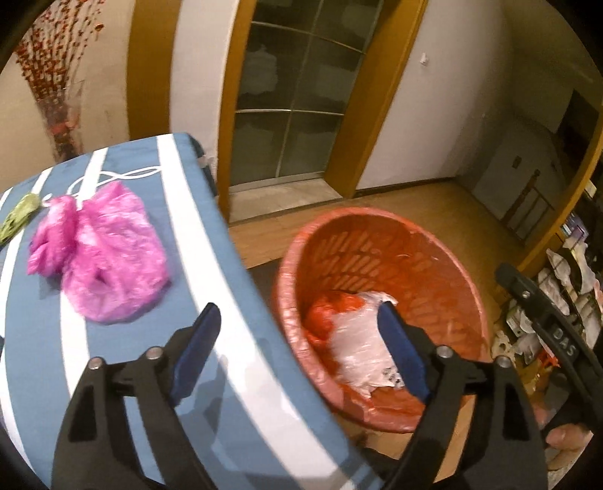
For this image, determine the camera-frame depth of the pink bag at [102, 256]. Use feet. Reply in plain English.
0.4 feet from the camera.
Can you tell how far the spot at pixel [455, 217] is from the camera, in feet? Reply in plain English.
Its depth is about 6.9 feet.
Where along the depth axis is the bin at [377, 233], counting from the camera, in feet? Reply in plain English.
It's roughly 1.1 feet from the lens.
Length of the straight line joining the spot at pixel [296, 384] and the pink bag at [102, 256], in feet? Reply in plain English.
Around 0.6 feet.
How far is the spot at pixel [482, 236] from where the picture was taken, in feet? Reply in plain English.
Around 6.8 feet.
